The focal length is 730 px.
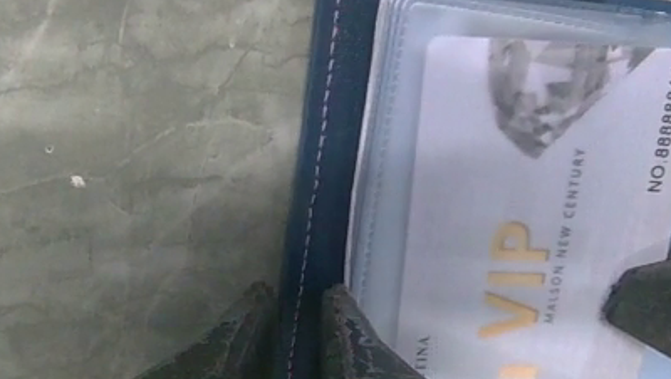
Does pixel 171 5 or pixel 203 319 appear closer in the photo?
pixel 171 5

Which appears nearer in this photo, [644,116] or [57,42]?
[57,42]

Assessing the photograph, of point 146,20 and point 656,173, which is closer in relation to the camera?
point 146,20

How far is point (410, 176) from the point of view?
14.1cm

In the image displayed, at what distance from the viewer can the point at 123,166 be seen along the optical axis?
0.13 metres

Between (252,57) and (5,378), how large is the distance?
7.8cm

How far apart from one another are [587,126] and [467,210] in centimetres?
2.9

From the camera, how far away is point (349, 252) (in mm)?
145

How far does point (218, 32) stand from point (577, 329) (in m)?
0.10

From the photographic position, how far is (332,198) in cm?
14.5

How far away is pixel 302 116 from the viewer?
0.14 m

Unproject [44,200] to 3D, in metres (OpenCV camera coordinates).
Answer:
(-0.053, 0.002, 0.130)

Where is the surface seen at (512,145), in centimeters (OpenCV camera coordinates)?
(3.5, -0.9, 14.3)

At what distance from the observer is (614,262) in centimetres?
15.7

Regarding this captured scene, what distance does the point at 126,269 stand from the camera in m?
0.14

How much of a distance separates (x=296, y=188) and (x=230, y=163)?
1.4 cm

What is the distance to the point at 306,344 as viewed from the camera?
0.502ft

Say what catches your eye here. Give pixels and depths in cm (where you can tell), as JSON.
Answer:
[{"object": "credit card", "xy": [530, 225], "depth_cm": 15.0}, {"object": "clear sleeve", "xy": [393, 140]}, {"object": "card holder", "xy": [324, 175], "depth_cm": 14.3}]
